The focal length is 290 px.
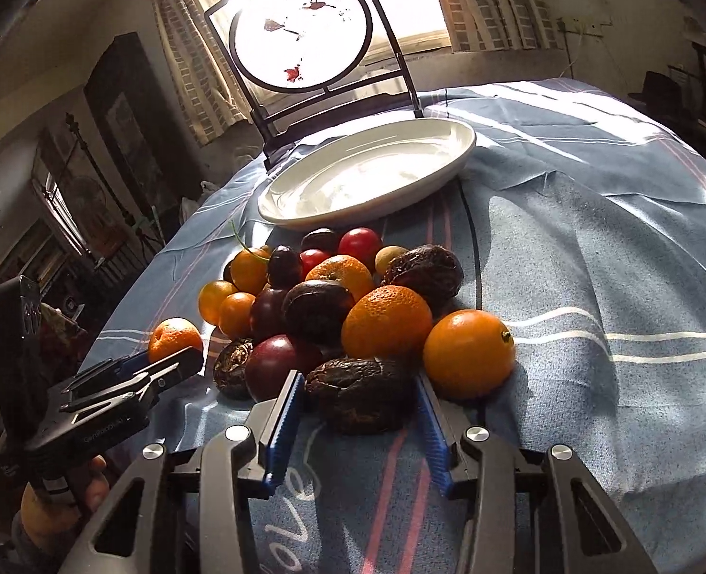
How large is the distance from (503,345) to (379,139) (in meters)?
0.37

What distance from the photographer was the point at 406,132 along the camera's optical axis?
368mm

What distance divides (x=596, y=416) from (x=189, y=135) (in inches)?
76.71

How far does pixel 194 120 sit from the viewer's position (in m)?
1.06

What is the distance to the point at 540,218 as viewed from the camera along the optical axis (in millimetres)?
178

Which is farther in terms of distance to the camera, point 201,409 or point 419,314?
point 201,409

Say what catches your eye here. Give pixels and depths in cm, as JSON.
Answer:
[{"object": "wrinkled dark fruit", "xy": [361, 394], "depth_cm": 10.7}]

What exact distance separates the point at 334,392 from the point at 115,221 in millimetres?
2685

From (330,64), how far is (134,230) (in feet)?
6.92

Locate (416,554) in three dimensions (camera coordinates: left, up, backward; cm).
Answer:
(-2.1, -9.1, -6.8)

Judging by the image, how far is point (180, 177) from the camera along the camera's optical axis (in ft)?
4.83

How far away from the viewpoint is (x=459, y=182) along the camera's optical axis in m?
0.24

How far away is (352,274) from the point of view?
171 millimetres

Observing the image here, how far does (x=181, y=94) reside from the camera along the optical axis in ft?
3.19

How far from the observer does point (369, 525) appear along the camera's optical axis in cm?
8.3

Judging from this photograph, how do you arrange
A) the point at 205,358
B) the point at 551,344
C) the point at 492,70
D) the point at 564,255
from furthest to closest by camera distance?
the point at 492,70, the point at 205,358, the point at 564,255, the point at 551,344

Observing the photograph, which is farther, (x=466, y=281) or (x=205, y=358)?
(x=205, y=358)

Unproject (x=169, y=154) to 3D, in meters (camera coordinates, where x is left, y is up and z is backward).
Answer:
(1.096, 0.807, -1.383)
